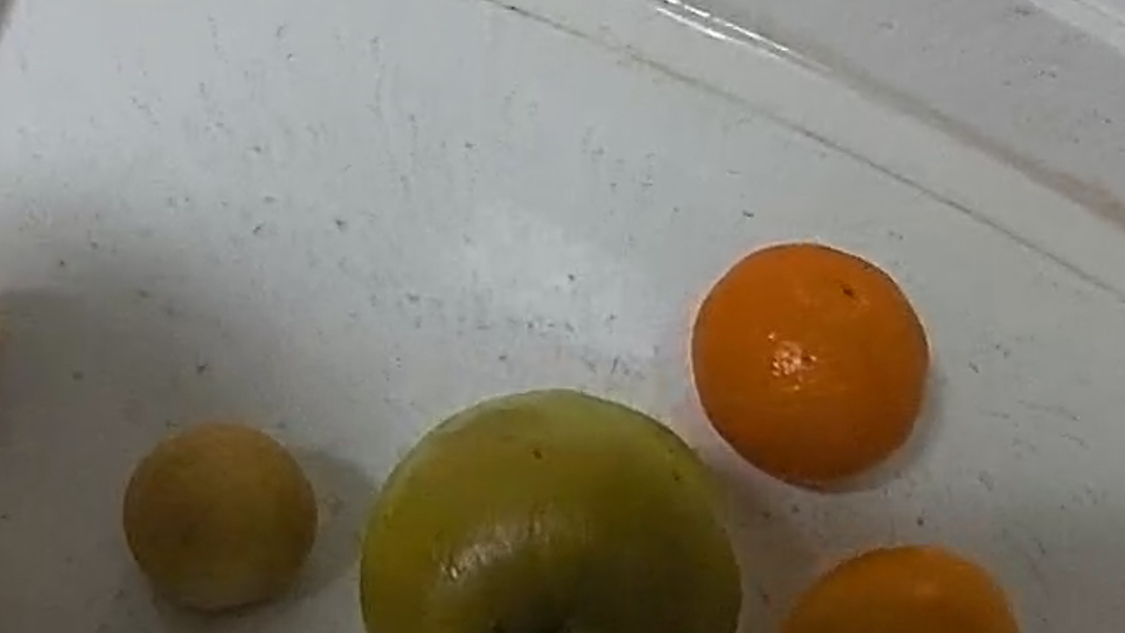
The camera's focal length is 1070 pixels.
(1) To move the view from the orange at (810, 356) over to the yellow fruit at (214, 503), should the frame pan left or right?
1: left
2: right
Solution: 1
(2) Would a coin placed midway between the large green fruit at (550, 567) and the yellow fruit at (214, 503) be on the right of the yellow fruit at (214, 503) in the photo?
1: no
2: yes
Solution: 2
(3) If a divider is placed between the orange at (810, 356) and the large green fruit at (550, 567), on which side of it in the image does the large green fruit at (550, 567) end up, left or right?
1: left
2: right
Solution: 1
